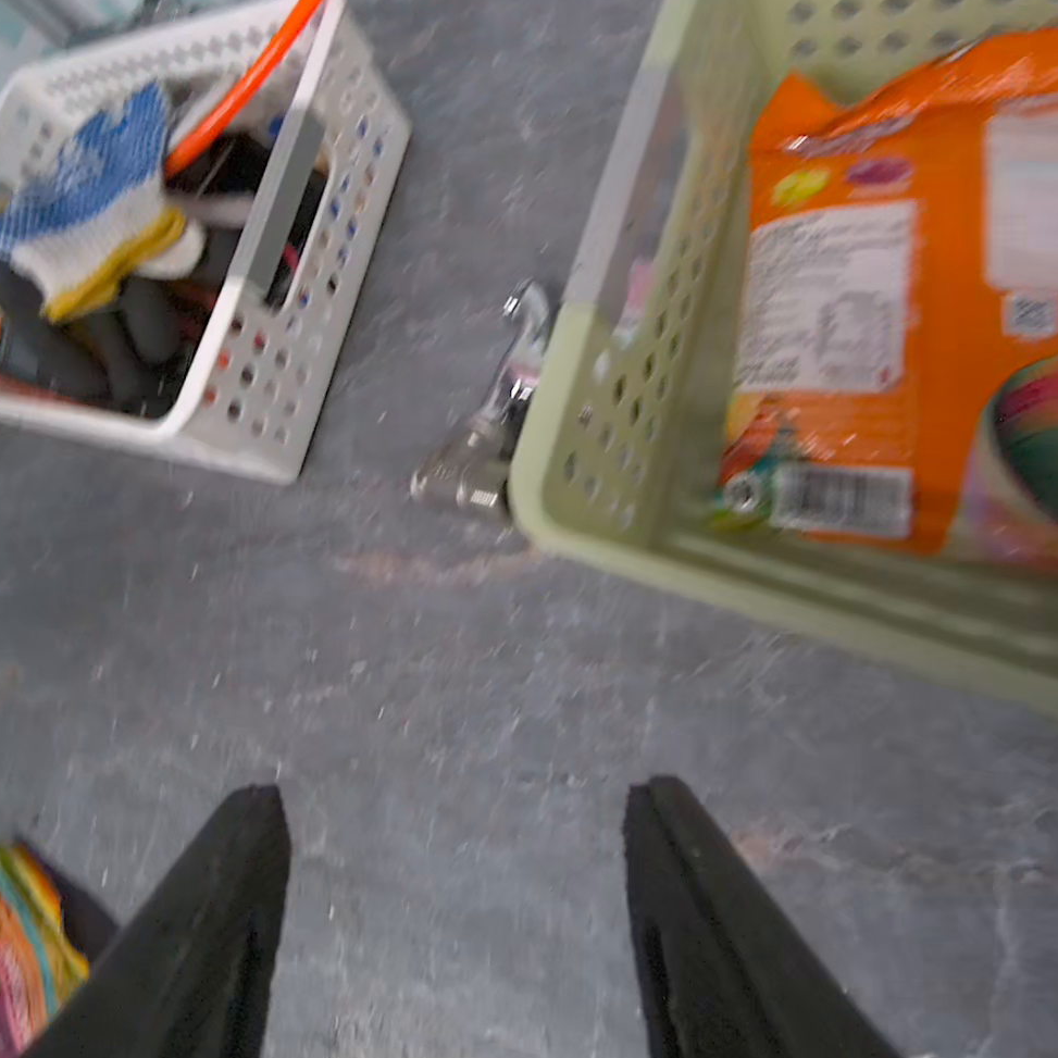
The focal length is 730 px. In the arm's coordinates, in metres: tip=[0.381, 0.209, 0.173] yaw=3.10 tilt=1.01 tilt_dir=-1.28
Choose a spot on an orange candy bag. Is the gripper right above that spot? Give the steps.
Orange candy bag: at (988, 214)
Spot straight below the gripper: (701, 833)
Error right in the picture ≈ 0.113 m
Error up in the picture ≈ 0.156 m
Picture right, in the arm's axes = (cos(yaw), sin(yaw)) = (cos(3.10), sin(3.10)) = (-0.999, 0.042)
Picture up, in the arm's axes = (-sin(yaw), cos(yaw)) = (-0.042, -0.999)
Move = error right × picture right + error up × picture up = 0.113 × (-0.999, 0.042) + 0.156 × (-0.042, -0.999) = (-0.119, -0.151) m
Target = tip + move = (0.381, 0.209) + (-0.119, -0.151) = (0.262, 0.058) m
Distance to move = √((-0.119)² + (-0.151)²) = 0.192 m
Lined up (within 0.02 m)? 0.192 ≥ 0.02, so no
